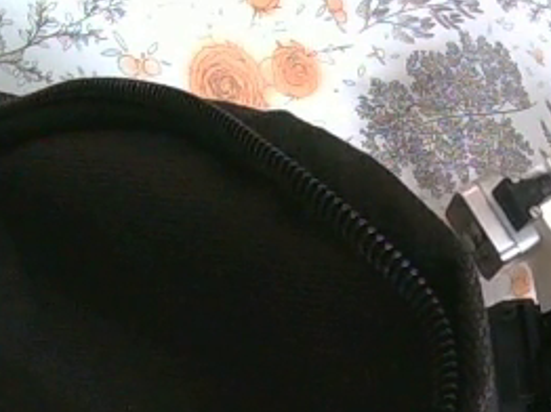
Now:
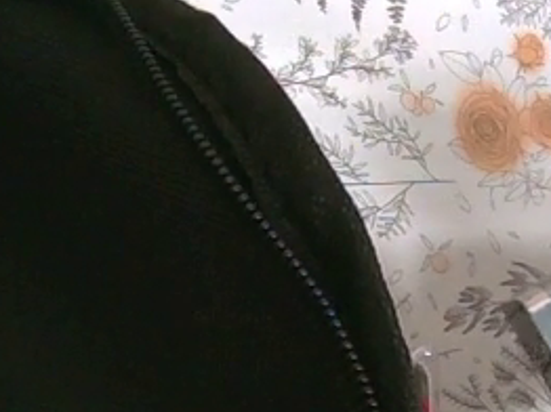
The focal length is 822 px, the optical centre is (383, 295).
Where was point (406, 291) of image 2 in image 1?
hidden
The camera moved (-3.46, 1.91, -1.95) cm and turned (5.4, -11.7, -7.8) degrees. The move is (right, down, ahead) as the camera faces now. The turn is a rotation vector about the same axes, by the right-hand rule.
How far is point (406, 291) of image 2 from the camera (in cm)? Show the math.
Match in image 1: hidden, so can't triangulate
Depth ~ 36.8 cm
